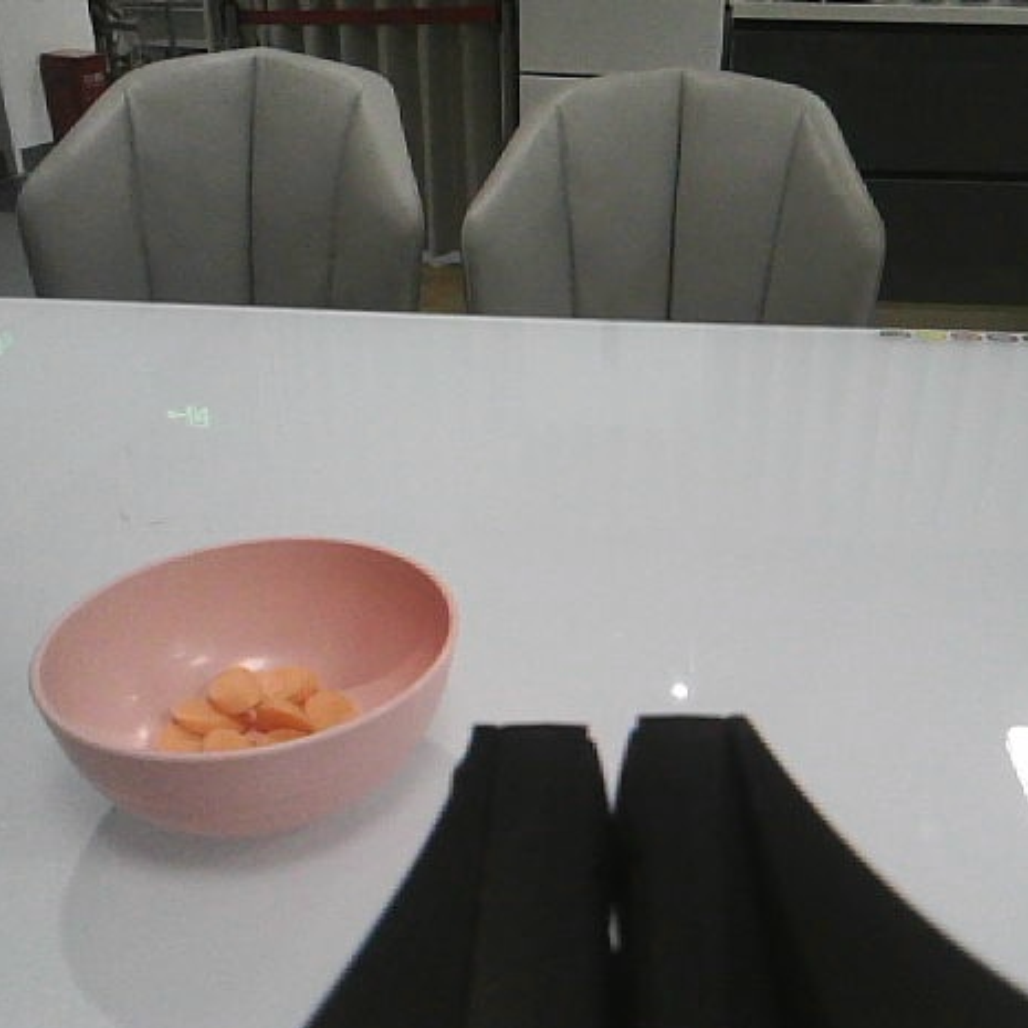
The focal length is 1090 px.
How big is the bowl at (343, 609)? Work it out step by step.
Physical size ≈ 12.2 cm
Edge pixels: (32, 686), (443, 686)
Size in pixels = 443 − 32 = 411 px
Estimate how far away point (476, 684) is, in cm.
43.8
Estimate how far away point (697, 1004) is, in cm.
7.5
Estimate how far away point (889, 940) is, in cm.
7.7
